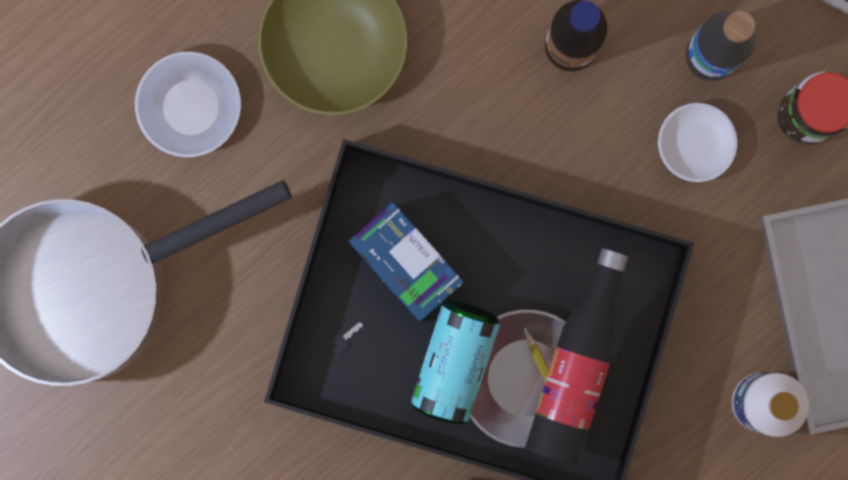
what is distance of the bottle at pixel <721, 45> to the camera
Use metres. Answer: 2.4 meters
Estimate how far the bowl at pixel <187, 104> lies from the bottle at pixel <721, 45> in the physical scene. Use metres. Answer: 0.6 meters
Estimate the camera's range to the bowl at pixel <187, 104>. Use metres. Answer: 2.5 meters
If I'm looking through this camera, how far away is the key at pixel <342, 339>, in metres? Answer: 2.5 meters
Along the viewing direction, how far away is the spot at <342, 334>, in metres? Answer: 2.5 meters
